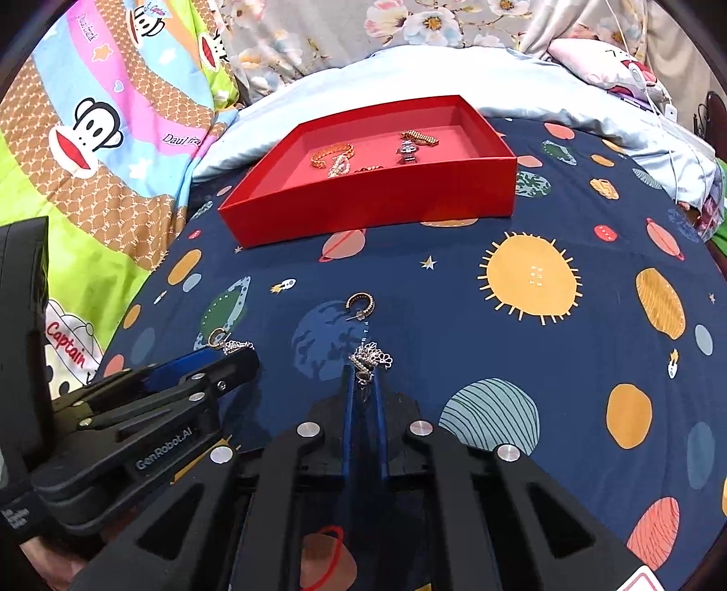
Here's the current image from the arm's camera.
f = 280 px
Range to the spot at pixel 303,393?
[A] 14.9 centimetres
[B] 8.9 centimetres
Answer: A
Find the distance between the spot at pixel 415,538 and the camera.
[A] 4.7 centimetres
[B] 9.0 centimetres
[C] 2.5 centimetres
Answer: B
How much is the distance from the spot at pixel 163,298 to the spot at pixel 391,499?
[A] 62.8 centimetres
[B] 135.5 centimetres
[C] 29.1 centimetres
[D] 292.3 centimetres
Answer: C
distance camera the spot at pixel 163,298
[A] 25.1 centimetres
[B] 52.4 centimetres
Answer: A
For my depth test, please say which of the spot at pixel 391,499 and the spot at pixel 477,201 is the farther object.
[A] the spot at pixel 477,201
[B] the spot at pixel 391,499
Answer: A
